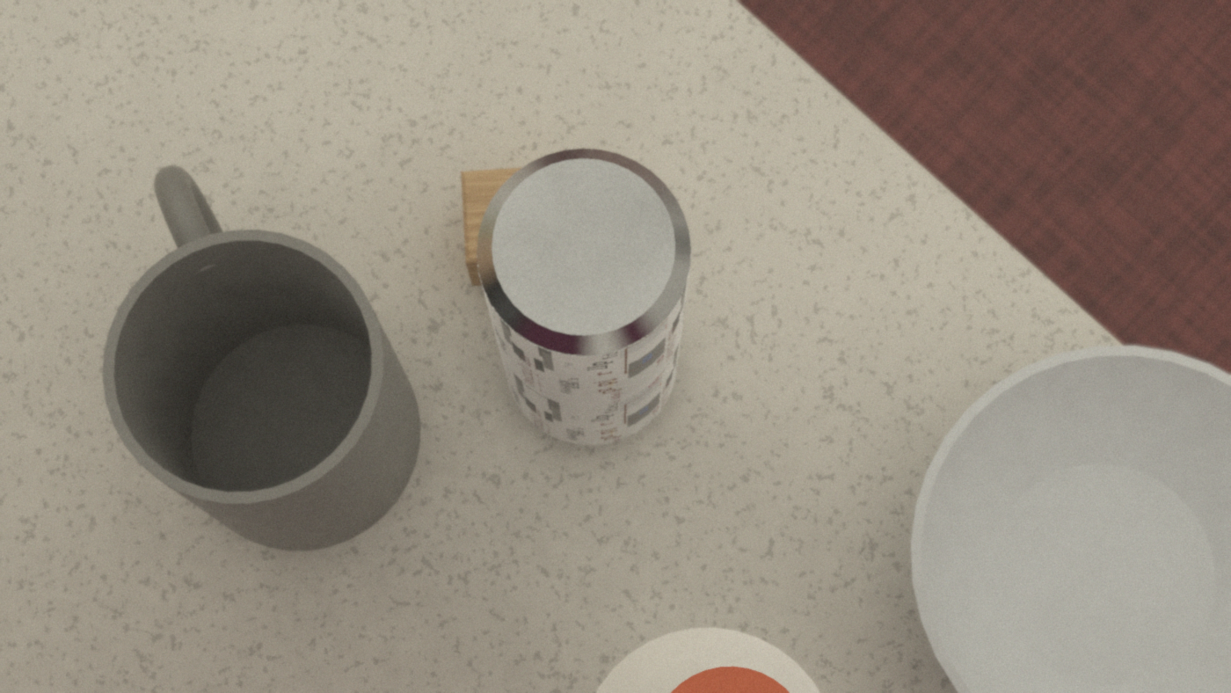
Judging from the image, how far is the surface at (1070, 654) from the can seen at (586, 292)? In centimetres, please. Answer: It comes to 20.8 centimetres.
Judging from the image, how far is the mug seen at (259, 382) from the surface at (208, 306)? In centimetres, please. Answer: It comes to 5.0 centimetres.
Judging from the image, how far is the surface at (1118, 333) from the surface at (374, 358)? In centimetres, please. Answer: It comes to 89.3 centimetres.
